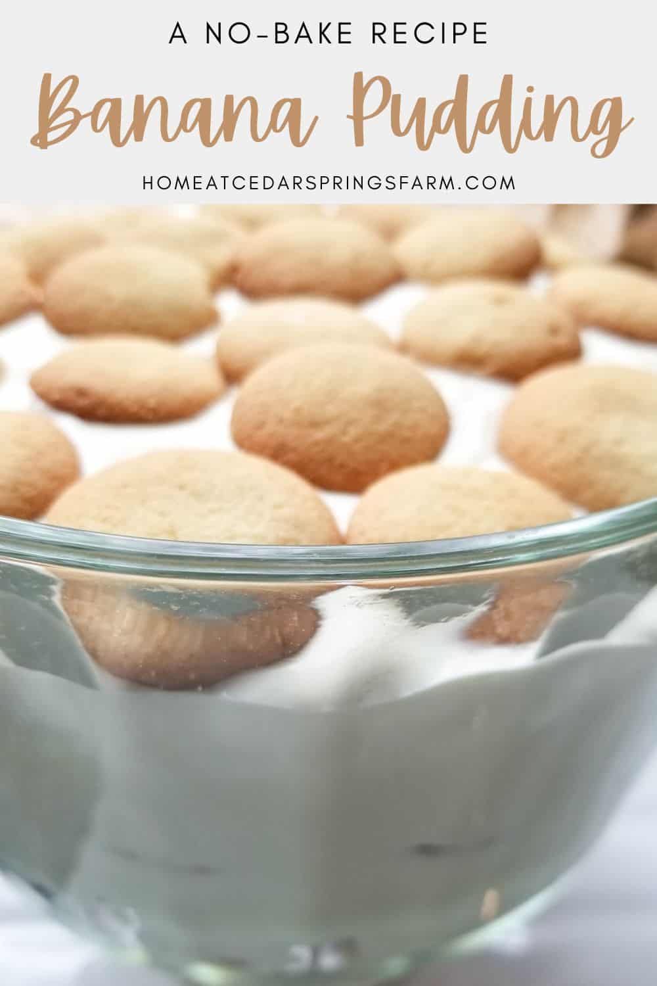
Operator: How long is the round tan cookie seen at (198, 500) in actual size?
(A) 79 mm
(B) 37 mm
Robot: B
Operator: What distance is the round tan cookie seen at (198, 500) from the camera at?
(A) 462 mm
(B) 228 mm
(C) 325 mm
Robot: B
